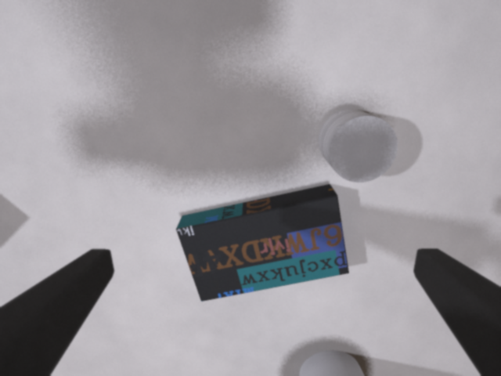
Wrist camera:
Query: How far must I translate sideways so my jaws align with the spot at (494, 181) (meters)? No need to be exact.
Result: 0.15 m right
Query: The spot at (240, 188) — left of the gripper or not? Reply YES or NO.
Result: YES
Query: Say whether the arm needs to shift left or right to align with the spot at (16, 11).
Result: Left
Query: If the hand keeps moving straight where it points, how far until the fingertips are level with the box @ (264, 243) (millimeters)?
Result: 78 mm
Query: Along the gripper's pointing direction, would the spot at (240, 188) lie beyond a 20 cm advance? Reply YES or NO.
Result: NO
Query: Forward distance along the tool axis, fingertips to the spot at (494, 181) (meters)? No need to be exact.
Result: 0.10 m
